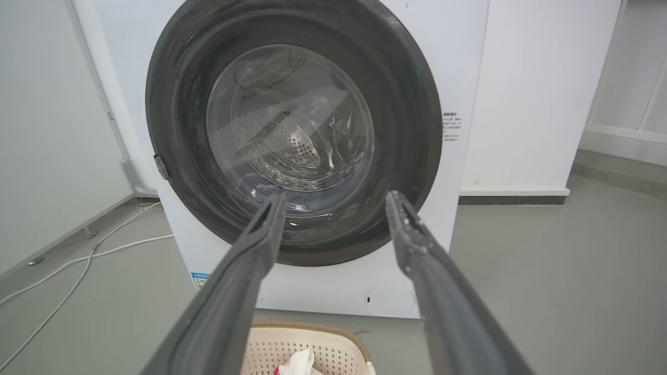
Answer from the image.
Can you tell if the basket at pixel x=297, y=346 is more than 200 millimetres away from the camera? (Y/N) Y.
Report the depth difference of the point at x=578, y=108 with respect to the point at x=544, y=294. Use millimetres. 233 millimetres.
What's the distance between the point at x=223, y=278 and the basket at pixel x=297, y=346 (millimetres)? 526 millimetres.
checking depth order, the point at x=430, y=63 or the point at x=223, y=278 nearer the camera? The point at x=223, y=278.
The point at x=275, y=43 and the point at x=575, y=131: which one is nearer to the camera? The point at x=275, y=43.
Need depth of the point at x=463, y=61 from the camera. Use millimetres. 364 millimetres.
How far is the point at x=578, y=108 located from the point at x=463, y=61 (millimetres)? 916 millimetres.
